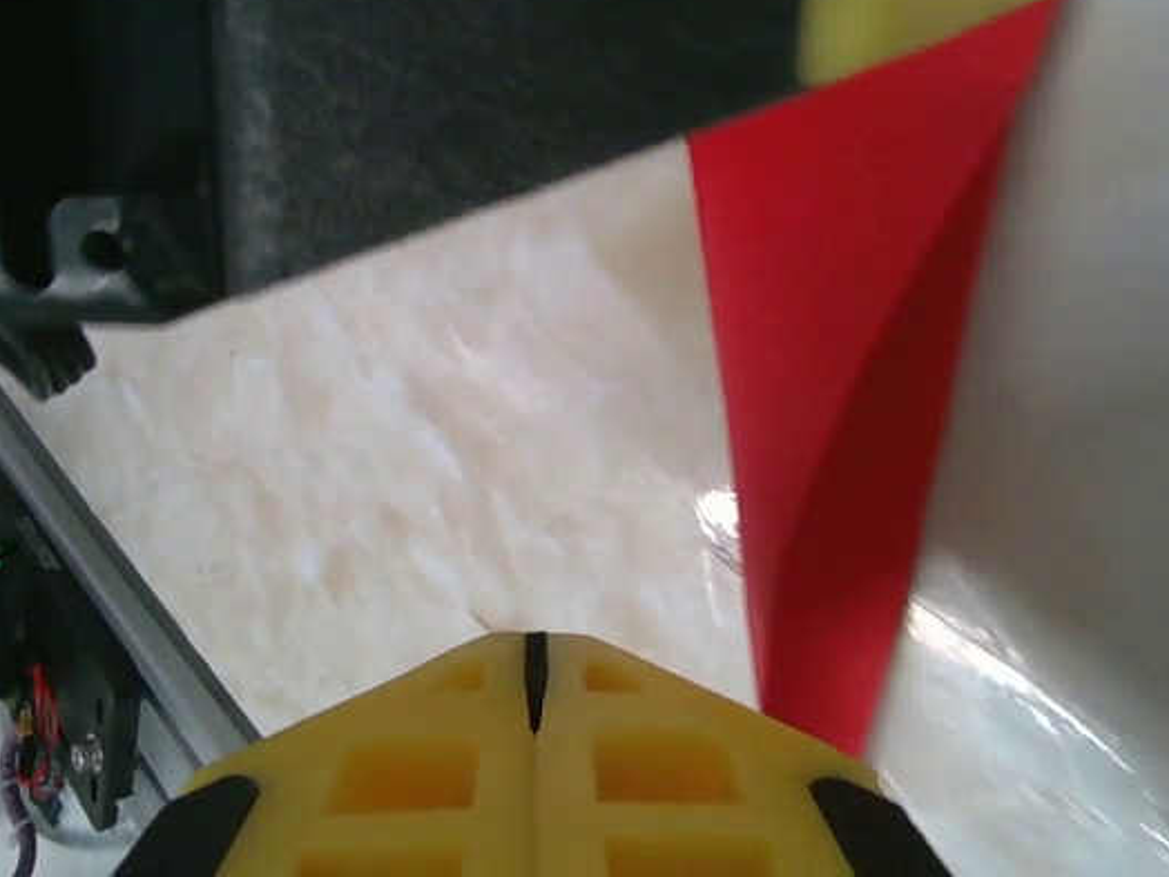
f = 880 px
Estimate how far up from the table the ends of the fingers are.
4.9cm
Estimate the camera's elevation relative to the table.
11.3cm
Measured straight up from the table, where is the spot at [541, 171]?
7.7cm
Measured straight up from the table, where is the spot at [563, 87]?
7.6cm
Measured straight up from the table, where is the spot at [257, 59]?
8.8cm
